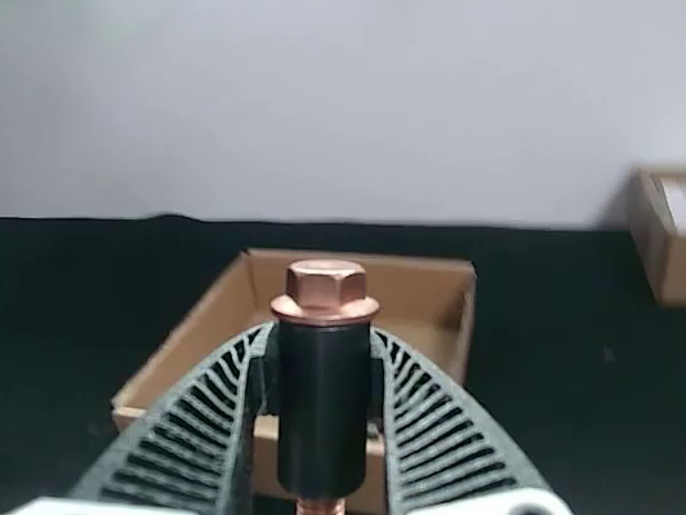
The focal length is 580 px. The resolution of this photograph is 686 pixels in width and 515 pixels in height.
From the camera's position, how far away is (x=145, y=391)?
0.30 m

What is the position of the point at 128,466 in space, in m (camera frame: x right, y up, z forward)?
(-0.032, -0.031, 0.088)

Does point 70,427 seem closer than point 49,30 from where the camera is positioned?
Yes

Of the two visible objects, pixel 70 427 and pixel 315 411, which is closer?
pixel 315 411

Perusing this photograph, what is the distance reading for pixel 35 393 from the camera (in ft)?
1.24

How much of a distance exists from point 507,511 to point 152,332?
1.244ft

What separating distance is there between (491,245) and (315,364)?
37.9 centimetres

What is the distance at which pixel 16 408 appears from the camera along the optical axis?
0.37 m

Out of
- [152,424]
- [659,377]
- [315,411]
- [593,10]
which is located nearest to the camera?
[152,424]

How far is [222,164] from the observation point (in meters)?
0.53

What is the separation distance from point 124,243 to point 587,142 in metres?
0.42

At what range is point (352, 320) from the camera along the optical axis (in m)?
0.12

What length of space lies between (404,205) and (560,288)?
0.15 m

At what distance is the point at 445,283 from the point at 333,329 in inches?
10.44

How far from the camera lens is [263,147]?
1.672 feet

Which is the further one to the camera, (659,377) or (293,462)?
(659,377)

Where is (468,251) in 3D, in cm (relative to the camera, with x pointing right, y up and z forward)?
(10.2, 0.5, 47.4)

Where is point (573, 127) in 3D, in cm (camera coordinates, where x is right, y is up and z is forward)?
(17.4, 9.9, 44.3)

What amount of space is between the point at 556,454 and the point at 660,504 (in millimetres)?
47

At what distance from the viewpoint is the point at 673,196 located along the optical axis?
16.24 inches

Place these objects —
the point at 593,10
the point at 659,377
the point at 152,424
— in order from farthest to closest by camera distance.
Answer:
1. the point at 593,10
2. the point at 659,377
3. the point at 152,424

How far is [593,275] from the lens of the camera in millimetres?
421

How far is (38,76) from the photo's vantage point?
524mm
